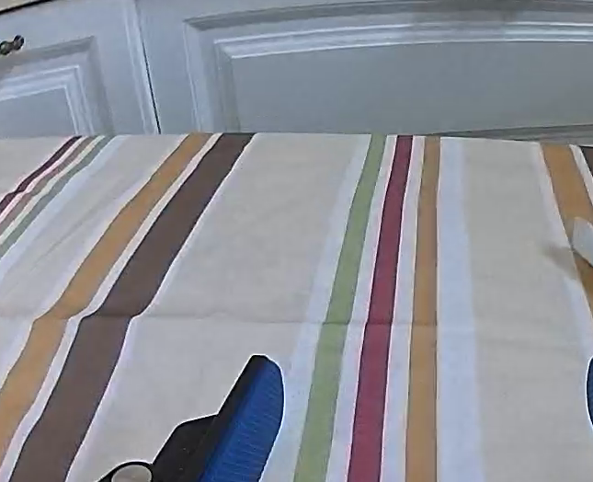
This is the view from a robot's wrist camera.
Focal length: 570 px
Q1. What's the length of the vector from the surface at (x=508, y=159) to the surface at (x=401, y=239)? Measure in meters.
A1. About 0.125 m.

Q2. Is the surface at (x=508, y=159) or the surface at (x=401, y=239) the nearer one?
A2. The surface at (x=401, y=239).

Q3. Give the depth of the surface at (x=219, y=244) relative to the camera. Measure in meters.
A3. About 0.331 m.

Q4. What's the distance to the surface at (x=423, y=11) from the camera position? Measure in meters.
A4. About 0.558 m.

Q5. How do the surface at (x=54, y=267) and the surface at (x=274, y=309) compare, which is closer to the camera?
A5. The surface at (x=274, y=309).

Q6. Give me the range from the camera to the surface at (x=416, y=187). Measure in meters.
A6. About 0.357 m.

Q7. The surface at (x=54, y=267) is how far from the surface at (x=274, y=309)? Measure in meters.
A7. About 0.153 m.

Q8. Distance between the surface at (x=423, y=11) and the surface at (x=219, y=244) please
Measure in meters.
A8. About 0.378 m.

